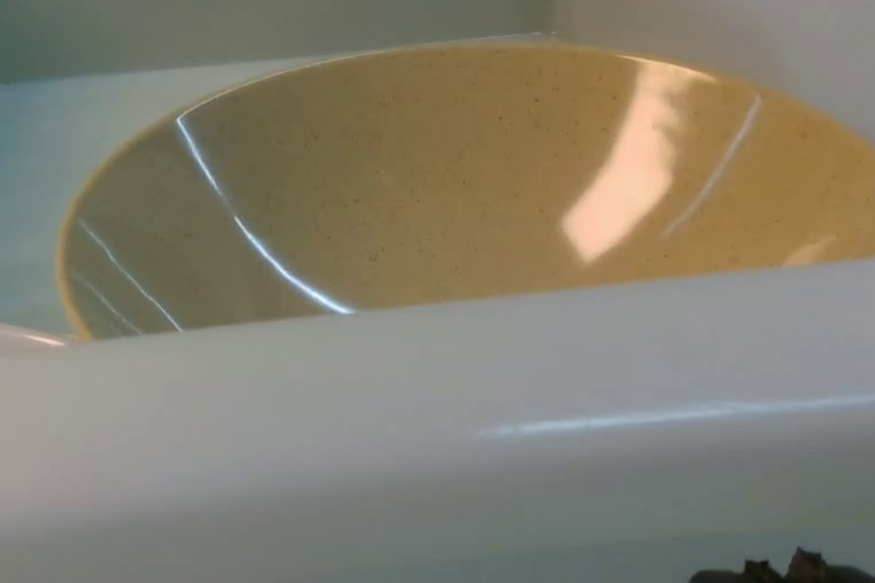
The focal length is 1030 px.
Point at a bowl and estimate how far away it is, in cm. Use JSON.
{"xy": [461, 171], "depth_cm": 37.0}
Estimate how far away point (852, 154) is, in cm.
28.8
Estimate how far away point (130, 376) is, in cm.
12.9
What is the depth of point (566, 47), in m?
0.363
